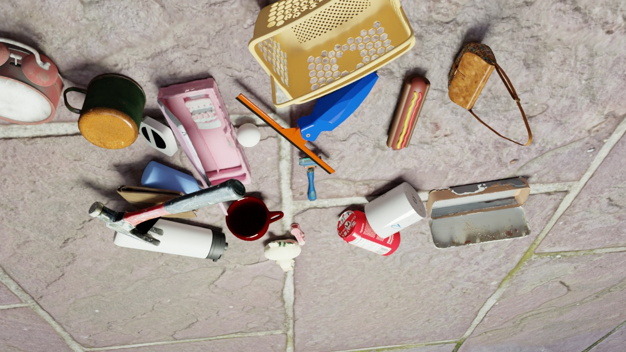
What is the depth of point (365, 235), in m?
0.966
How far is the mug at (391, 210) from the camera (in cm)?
95.4
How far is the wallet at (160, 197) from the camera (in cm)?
81.9
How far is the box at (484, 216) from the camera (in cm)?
97.7
